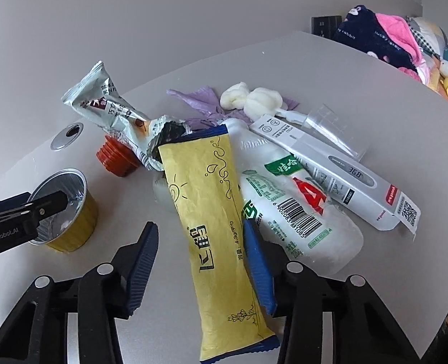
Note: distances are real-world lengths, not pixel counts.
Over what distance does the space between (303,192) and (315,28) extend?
1.880ft

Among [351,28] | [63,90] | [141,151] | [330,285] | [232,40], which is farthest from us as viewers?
[351,28]

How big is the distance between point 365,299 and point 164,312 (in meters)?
0.120

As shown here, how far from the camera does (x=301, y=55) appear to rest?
1.130 feet

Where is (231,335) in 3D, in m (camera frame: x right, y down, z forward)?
(0.006, 0.082, 0.099)

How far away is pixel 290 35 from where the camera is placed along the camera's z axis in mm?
434

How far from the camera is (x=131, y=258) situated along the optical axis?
0.082 metres

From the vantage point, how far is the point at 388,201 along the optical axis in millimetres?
126

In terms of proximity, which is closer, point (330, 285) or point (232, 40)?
point (330, 285)

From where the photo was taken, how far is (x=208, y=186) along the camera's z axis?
0.122 metres

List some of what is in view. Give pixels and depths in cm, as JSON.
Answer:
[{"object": "long yellow sachet", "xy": [215, 231], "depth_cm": 11.2}]

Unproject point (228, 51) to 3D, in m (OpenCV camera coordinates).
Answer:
(0.014, -0.256, 0.383)

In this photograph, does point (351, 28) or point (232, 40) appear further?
point (351, 28)

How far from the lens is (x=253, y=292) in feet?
0.344

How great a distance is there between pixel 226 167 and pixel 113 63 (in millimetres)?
293

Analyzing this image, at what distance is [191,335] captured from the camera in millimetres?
114

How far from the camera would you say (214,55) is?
1.241 feet

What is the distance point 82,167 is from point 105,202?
7.5 cm
